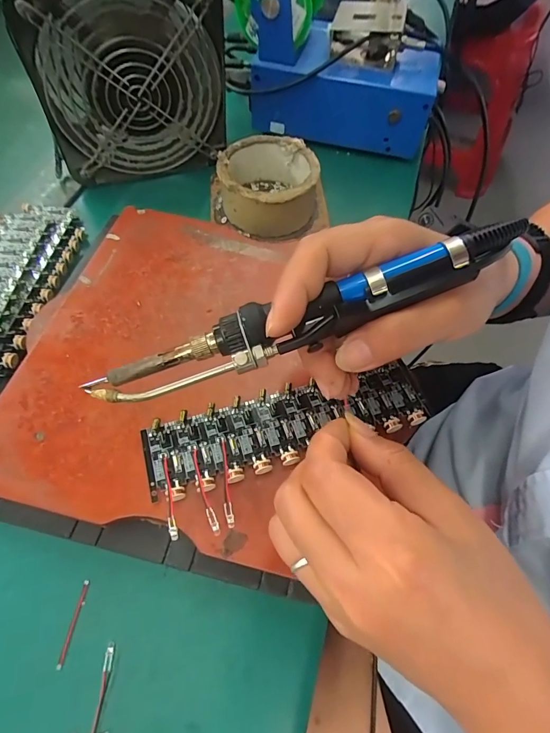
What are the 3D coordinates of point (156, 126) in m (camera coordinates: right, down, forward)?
(-0.106, -0.215, 0.359)

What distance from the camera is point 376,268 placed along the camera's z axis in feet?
0.605

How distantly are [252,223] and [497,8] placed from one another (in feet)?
4.124

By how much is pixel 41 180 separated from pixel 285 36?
0.869 ft

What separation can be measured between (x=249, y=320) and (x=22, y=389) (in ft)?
0.510

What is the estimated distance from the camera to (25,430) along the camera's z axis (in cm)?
22.7

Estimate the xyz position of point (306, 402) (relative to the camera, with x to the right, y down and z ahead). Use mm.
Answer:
(19, 22, 239)

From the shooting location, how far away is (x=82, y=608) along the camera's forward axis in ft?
0.711

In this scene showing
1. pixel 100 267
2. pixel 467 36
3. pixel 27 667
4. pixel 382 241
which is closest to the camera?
pixel 382 241

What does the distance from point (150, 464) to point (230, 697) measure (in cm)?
12.3

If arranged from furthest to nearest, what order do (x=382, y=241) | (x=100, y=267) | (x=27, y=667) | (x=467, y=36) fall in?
(x=467, y=36), (x=100, y=267), (x=27, y=667), (x=382, y=241)

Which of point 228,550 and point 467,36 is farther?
point 467,36

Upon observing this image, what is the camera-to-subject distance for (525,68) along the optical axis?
1.242 metres

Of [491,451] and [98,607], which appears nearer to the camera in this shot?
[98,607]

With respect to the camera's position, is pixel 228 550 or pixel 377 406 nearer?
pixel 228 550

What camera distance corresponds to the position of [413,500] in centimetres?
16.5

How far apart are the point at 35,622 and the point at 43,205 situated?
12.84 inches

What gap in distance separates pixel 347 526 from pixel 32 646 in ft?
0.620

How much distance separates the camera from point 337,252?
0.175 meters

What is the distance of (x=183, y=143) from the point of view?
379 mm

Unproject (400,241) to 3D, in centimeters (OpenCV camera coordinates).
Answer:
(5.7, -5.7, 18.3)

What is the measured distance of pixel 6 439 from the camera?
22.4 centimetres

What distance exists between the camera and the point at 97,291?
280 millimetres
